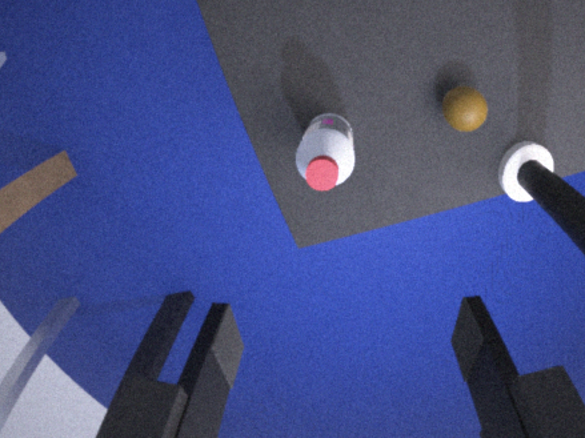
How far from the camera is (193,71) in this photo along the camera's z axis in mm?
1106

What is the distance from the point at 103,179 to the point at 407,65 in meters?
1.58

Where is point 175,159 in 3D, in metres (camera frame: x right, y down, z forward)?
(-0.526, -0.259, 1.313)

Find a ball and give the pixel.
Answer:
(464,108)

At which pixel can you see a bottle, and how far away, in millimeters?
(325, 152), 284 millimeters

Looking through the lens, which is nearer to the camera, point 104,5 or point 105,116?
point 104,5

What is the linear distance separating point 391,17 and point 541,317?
83.00 inches

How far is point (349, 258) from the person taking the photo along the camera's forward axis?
1.44m

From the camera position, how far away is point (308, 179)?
0.28 m

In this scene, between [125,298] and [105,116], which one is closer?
[105,116]

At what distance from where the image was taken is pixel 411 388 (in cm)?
199.5

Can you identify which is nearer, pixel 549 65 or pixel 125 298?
pixel 549 65

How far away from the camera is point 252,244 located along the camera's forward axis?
1.48m

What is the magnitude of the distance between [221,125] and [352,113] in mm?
941

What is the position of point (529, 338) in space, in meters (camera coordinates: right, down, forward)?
(1.608, 0.864, 1.612)

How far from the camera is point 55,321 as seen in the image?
1.79 meters

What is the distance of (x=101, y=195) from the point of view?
1.48 m

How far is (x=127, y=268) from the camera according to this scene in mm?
1728

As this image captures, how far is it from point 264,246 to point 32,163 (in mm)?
1565
